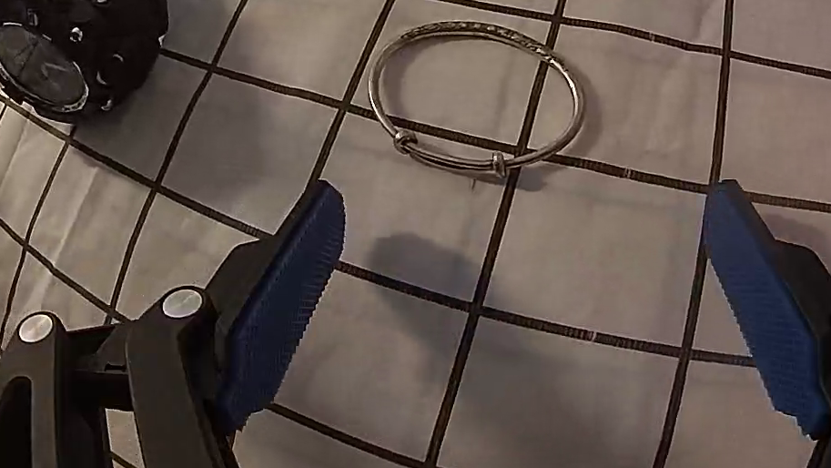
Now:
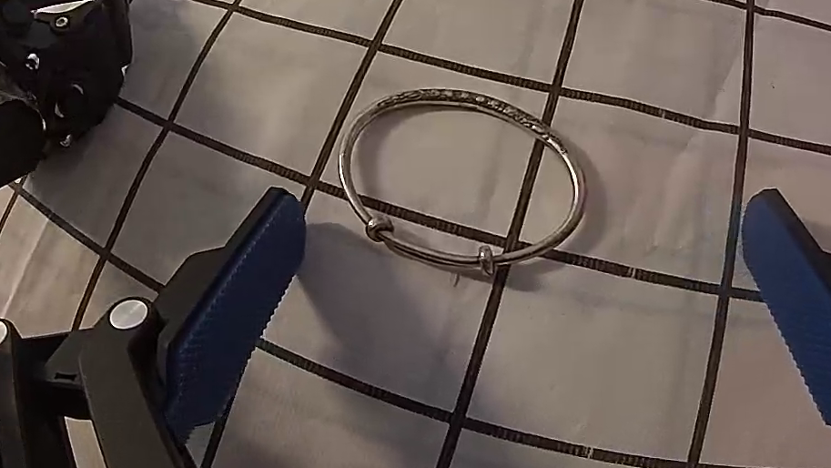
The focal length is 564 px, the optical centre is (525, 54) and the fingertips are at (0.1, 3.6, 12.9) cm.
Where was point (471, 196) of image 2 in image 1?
[485, 110]
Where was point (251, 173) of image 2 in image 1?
[290, 103]
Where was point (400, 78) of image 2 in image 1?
[420, 14]
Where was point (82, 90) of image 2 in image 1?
[122, 59]
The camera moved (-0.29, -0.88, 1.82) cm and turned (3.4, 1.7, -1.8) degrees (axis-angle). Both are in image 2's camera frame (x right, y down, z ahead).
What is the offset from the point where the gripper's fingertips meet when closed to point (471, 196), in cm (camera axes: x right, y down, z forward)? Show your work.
In image 1: (485, 110)
Lens distortion: small
Without the rotation = (485, 110) rotated by (-3.4, -1.7, 1.8) degrees = (465, 143)
Disparity in y = 143 - 196 = -53 px
Pixels from centre = 143 - 54 = 89 px
Depth = (focal length · move down - pixels from centre · move ahead) / disparity = (564 · (-0.88) - 89 · 1.82) / (-53) = (-496.32 - 161.98) / (-53) = -658.3 / (-53) = 12.4 cm
Right of the camera = (x - centre x) · depth / focal length = (471 - 525) · 12.4 / 564 = -1.2 cm
Down from the camera = (y - centre y) · depth / focal length = (196 - 54) · 12.4 / 564 = 3.1 cm
From the fingertips = (right, down, depth) - fingertips = (-1.2, 3.1, 12.4) - (0.1, 3.6, 12.9) = (-1.3, -0.5, -0.5) cm
Between the fingers? yes
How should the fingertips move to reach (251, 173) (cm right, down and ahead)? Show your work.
In image 1: (290, 103)
Lens distortion: too large to triangulate
Depth ≈ 11.9 cm
Right of the camera ≈ -6.4 cm
Down from the camera ≈ 2.8 cm
From the fingertips = (right, down, depth) - fingertips = (-6.4, 2.8, 11.9) - (0.1, 3.6, 12.9) = (-6.5, -0.8, -1.0) cm
Between the fingers? no
